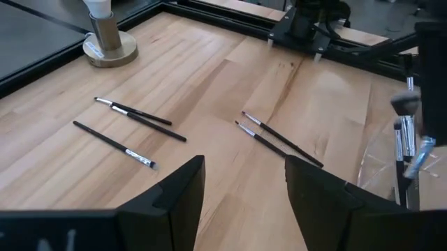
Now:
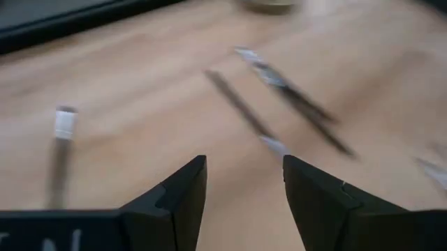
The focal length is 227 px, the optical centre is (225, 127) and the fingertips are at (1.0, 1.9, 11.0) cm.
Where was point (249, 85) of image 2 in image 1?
[109, 120]
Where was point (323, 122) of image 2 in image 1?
[165, 127]
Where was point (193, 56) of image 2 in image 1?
[58, 115]
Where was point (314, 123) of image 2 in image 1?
[159, 130]
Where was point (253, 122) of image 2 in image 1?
[114, 144]
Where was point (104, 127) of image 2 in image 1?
out of view
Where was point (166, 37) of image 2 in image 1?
[30, 108]
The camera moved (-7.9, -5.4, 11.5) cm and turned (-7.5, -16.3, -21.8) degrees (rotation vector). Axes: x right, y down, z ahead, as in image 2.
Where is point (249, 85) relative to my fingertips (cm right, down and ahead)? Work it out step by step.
In image 1: (109, 120)
Lens distortion: small
Corrected for the turn = (109, 120) rotated by (7.5, 16.3, 21.8) degrees = (194, 64)
Disparity in x = 194 - 249 = -55 px
Pixels from centre = 194 - 225 = -31 px
Depth = (focal length · move right - pixels from centre · move ahead) / disparity = (227 · (-7.9) - (-31) · 11.5) / (-55) = (-1793.3 - (-356.5)) / (-55) = -1436.8 / (-55) = 26.1 cm
Right of the camera = (x - centre x) · depth / focal length = (249 - 225) · 26.1 / 227 = 2.8 cm
Down from the camera = (y - centre y) · depth / focal length = (85 - 127) · 26.1 / 227 = -4.8 cm
Offset = (right, down, depth) - fingertips = (2.8, -4.8, 26.1) - (1.0, 1.9, 11.0) = (1.8, -6.7, 15.1) cm
Would the fingertips close on that exact spot? no
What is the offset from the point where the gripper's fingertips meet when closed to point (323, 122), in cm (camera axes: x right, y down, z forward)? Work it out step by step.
In image 1: (165, 127)
Lens distortion: small
Corrected for the turn = (165, 127) rotated by (7.5, 16.3, 21.8) degrees = (239, 88)
Disparity in x = 239 - 323 = -84 px
Pixels from centre = 239 - 225 = 14 px
Depth = (focal length · move right - pixels from centre · move ahead) / disparity = (227 · (-7.9) - 14 · 11.5) / (-84) = (-1793.3 - 161) / (-84) = -1954.3 / (-84) = 23.3 cm
Right of the camera = (x - centre x) · depth / focal length = (323 - 225) · 23.3 / 227 = 10.1 cm
Down from the camera = (y - centre y) · depth / focal length = (122 - 127) · 23.3 / 227 = -0.5 cm
Offset = (right, down, depth) - fingertips = (10.1, -0.5, 23.3) - (1.0, 1.9, 11.0) = (9.1, -2.4, 12.3) cm
Would the fingertips close on that exact spot? no
